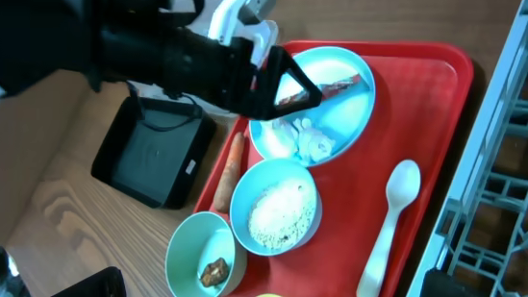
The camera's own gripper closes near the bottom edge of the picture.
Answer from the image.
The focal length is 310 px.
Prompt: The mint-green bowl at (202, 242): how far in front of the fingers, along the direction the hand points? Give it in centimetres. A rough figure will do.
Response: 29 centimetres

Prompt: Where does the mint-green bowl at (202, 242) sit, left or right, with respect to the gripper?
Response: Left

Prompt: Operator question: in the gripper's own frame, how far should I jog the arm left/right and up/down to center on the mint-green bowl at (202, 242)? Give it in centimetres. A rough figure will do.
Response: Left by 10 centimetres, down by 21 centimetres

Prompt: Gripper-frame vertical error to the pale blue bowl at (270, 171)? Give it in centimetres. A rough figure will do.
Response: Down by 10 centimetres

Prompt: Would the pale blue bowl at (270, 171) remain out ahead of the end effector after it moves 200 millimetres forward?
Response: Yes

